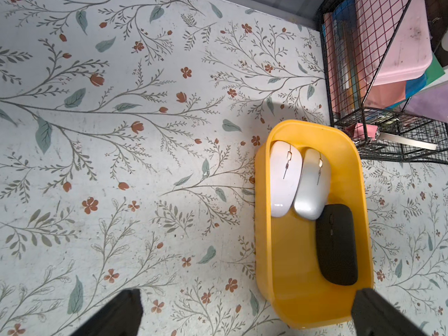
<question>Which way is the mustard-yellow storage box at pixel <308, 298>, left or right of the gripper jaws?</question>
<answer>Right.</answer>
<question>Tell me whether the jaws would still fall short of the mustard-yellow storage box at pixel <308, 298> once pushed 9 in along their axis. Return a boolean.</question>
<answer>False</answer>
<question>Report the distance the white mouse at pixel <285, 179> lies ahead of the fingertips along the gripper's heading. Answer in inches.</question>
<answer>9 in.</answer>
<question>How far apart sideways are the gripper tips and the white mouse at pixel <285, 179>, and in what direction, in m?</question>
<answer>Right 0.06 m.</answer>
